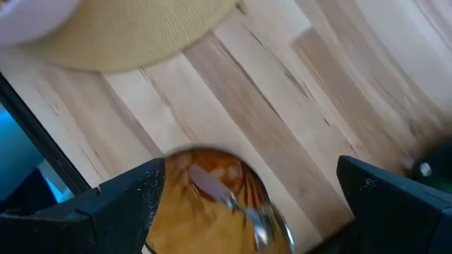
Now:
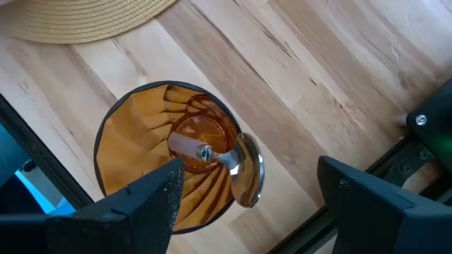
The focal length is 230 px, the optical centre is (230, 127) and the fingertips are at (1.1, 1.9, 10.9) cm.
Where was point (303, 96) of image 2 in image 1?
[316, 134]
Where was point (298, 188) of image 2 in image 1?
[305, 218]
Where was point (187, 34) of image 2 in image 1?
[211, 70]
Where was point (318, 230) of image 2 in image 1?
out of view
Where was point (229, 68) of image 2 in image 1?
[248, 104]
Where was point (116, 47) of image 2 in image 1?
[143, 77]
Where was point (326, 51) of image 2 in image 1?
[342, 94]
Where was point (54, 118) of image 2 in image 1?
[81, 140]
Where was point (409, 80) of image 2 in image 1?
[417, 126]
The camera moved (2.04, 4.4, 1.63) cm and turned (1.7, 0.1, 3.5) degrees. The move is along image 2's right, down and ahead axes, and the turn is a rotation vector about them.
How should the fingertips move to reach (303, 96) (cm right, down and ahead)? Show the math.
Match in image 1: (316, 134)
Lens distortion: small
Without the rotation = (316, 134) rotated by (-1.7, -0.1, -3.5) degrees = (316, 136)
Parallax in y = 136 − 96 = 40 px
Pixels from centre = 136 − 127 = 9 px
Depth = (focal length × move down − pixels from centre × move ahead) ÷ parallax = (230 × 4.4 − 9 × 1.63) ÷ 40 = (1012 − 14.67) ÷ 40 = 997.33 ÷ 40 = 24.9 cm
Right of the camera = (x − centre x) × depth ÷ focal length = (303 − 230) × 24.9 ÷ 230 = 7.9 cm
Down from the camera = (y − centre y) × depth ÷ focal length = (96 − 127) × 24.9 ÷ 230 = -3.4 cm
From the fingertips = (right, down, depth) − fingertips = (7.9, -3.4, 24.9) − (1.1, 1.9, 10.9) = (6.8, -5.3, 14.0) cm
If I closed now, would that point be between the fingertips? no
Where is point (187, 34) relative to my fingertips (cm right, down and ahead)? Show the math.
Match in image 1: (211, 70)
Lens distortion: small
Without the rotation = (211, 70) rotated by (-1.7, -0.1, -3.5) degrees = (208, 78)
Parallax in y = 78 − 34 = 44 px
Pixels from centre = 78 − 127 = -49 px
Depth = (focal length × move down − pixels from centre × move ahead) ÷ parallax = (230 × 4.4 − (-49) × 1.63) ÷ 44 = (1012 − (-79.87)) ÷ 44 = 1091.87 ÷ 44 = 24.8 cm
Right of the camera = (x − centre x) × depth ÷ focal length = (187 − 230) × 24.8 ÷ 230 = -4.6 cm
Down from the camera = (y − centre y) × depth ÷ focal length = (34 − 127) × 24.8 ÷ 230 = -10.0 cm
From the fingertips = (right, down, depth) − fingertips = (-4.6, -10.0, 24.8) − (1.1, 1.9, 10.9) = (-5.7, -11.9, 13.9) cm
If I closed now, would that point be between the fingertips? no
